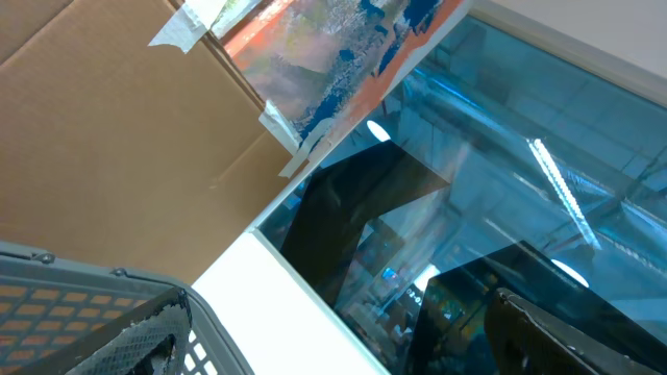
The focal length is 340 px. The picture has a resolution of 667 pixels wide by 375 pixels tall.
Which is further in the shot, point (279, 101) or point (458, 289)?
point (458, 289)

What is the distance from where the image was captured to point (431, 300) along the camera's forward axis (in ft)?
2.525

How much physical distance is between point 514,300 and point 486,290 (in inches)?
30.21

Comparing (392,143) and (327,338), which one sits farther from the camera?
(392,143)

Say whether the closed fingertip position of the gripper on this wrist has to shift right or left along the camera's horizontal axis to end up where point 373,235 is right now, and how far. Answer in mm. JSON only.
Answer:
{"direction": "right", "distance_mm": 96}

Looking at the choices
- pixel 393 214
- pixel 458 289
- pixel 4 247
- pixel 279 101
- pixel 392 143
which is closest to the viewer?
pixel 4 247

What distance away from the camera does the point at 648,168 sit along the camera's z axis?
84.7 cm

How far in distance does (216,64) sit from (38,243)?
0.380 metres

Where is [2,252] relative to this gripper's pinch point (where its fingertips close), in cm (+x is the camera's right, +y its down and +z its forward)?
(-33.6, 3.2, 24.4)

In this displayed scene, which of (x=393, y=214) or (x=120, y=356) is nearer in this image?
(x=120, y=356)

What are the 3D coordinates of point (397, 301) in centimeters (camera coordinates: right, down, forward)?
(14.2, 26.2, 78.0)

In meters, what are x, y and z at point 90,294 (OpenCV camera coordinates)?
(-0.320, 0.138, 0.436)

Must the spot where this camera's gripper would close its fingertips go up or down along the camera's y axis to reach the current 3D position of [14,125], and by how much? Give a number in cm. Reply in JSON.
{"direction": "up", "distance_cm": 10.7}

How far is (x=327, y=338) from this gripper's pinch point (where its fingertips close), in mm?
746

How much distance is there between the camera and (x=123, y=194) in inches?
21.82

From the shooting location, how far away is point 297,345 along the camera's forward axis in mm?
776

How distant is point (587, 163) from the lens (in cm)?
92.2

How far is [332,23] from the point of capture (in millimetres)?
653

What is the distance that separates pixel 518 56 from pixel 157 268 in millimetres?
1129

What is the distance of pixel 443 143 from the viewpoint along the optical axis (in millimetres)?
953

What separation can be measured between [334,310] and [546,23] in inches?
36.27

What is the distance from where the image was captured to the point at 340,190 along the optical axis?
929 mm

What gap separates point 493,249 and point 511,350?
2.615 feet

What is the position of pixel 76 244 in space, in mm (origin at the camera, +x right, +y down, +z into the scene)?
(-426, 92, 550)

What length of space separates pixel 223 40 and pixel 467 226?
0.671 meters

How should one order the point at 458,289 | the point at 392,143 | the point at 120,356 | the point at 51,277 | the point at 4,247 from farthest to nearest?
the point at 392,143
the point at 458,289
the point at 51,277
the point at 4,247
the point at 120,356

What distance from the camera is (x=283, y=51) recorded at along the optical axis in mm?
611
